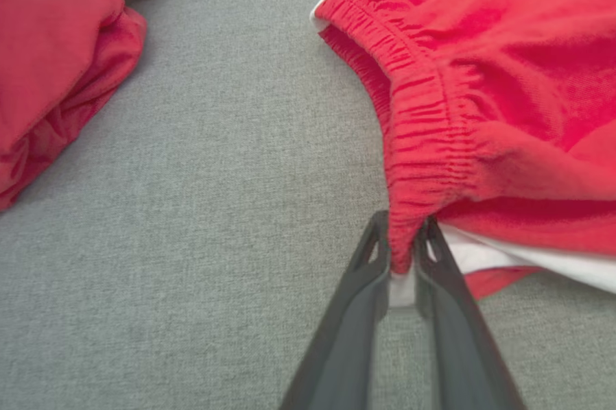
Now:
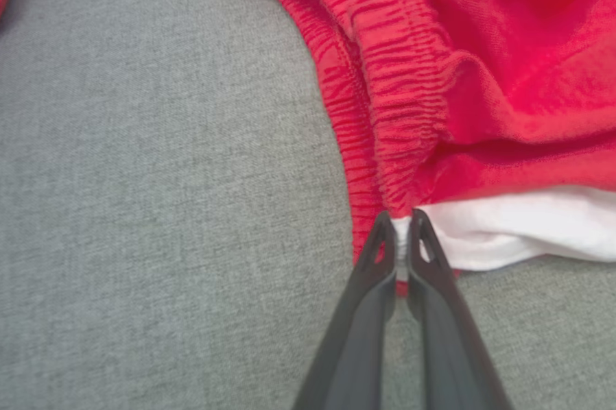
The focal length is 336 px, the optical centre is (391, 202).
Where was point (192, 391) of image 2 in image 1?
[268, 380]
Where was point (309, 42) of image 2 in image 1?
[380, 116]
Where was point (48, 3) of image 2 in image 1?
[173, 53]
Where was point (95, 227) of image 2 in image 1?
[206, 246]
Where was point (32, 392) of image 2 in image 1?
[151, 364]
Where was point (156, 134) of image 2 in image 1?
[256, 178]
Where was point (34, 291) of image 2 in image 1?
[159, 288]
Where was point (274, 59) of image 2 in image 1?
[349, 126]
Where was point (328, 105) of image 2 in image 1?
[389, 171]
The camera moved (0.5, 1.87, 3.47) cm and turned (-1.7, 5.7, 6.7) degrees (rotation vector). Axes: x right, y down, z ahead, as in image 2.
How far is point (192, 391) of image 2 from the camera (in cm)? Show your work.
Same point in image 1: (268, 380)
Lens distortion: small
With the camera's turn undone = (268, 380) rotated by (1.7, -5.7, -6.7) degrees = (253, 389)
Parallax in x = 253 - 192 = 61 px
Pixels from centre = 253 - 391 = -138 px
Depth = (focal length × move right - pixels from centre × move ahead) / parallax = (336 × 0.5 - (-138) × 3.47) / 61 = (168 - (-478.86)) / 61 = 646.86 / 61 = 10.6 cm
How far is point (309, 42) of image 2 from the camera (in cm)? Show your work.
Same point in image 1: (380, 116)
Lens distortion: small
With the camera's turn undone = (380, 116) rotated by (1.7, -5.7, -6.7) degrees = (335, 108)
Parallax in y = 108 - 42 = 66 px
Pixels from centre = 108 - 202 = -94 px
Depth = (focal length × move down - pixels from centre × move ahead) / parallax = (336 × 1.87 - (-94) × 3.47) / 66 = (628.32 - (-326.18)) / 66 = 954.5 / 66 = 14.5 cm
